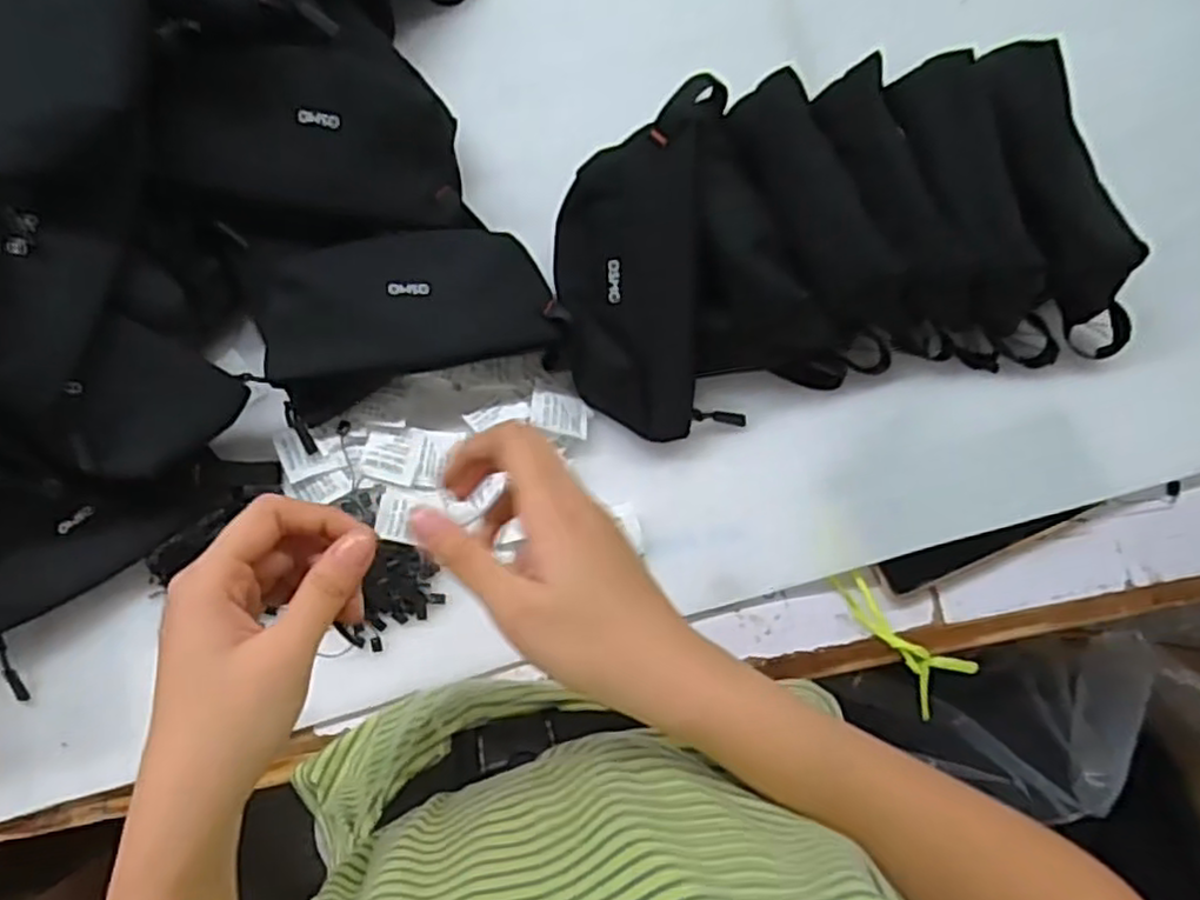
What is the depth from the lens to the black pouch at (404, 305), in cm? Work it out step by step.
Opposite edges: (257, 327), (545, 281)
Actual size across the view ≈ 19.2 cm
Size in pixels = sqrt((545 - 257)^2 + (327 - 281)^2) = 292 px
Focal length ≈ 800 px
Depth = focal length * actual size / size in pixels = 800 * 19.2 / 292 = 52.6 cm
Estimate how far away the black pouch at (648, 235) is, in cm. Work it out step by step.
Opposite edges: (695, 74), (655, 443)
Actual size across the view ≈ 24.0 cm
Size in pixels = sqrt((695 - 655)^2 + (443 - 74)^2) = 371 px
Depth = focal length * actual size / size in pixels = 800 * 24.0 / 371 = 51.8 cm
